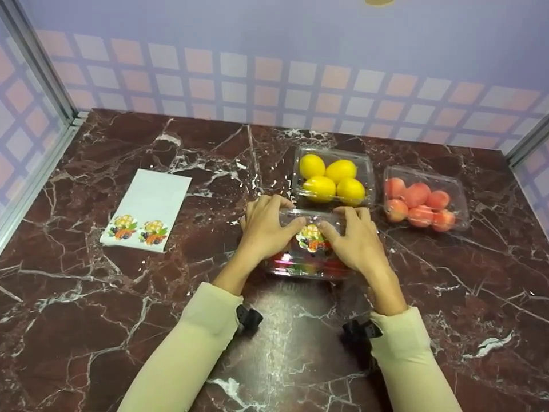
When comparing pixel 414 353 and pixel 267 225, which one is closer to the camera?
pixel 414 353

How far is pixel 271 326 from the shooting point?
505 mm

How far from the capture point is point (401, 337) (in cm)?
40.1

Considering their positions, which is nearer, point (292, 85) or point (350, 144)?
point (292, 85)

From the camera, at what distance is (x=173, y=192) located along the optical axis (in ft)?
2.117

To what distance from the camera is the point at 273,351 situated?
0.487 metres

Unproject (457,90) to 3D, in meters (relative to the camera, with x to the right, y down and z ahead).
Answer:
(0.427, -0.268, 0.700)

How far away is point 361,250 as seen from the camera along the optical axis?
463 mm

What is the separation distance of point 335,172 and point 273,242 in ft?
0.896

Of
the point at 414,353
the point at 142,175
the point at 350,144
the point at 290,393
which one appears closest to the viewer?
the point at 414,353

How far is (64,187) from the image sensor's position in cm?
63.2

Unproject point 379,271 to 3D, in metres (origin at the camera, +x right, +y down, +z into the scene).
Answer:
(0.153, 0.096, 0.435)

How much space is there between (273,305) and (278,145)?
403 mm

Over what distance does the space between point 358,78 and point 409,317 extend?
1.722ft

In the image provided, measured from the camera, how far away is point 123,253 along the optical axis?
558 millimetres

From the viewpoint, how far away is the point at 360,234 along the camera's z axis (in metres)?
0.486

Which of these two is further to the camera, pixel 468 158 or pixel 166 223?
pixel 468 158

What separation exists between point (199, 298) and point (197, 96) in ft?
1.725

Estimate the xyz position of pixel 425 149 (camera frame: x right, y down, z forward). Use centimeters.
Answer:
(40.9, -15.1, 80.8)

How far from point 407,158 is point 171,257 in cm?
62.5

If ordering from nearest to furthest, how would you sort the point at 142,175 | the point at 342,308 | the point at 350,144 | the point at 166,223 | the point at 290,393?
the point at 290,393 → the point at 342,308 → the point at 166,223 → the point at 142,175 → the point at 350,144

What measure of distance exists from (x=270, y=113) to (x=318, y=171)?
0.227 m

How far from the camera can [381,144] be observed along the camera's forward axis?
80.1cm
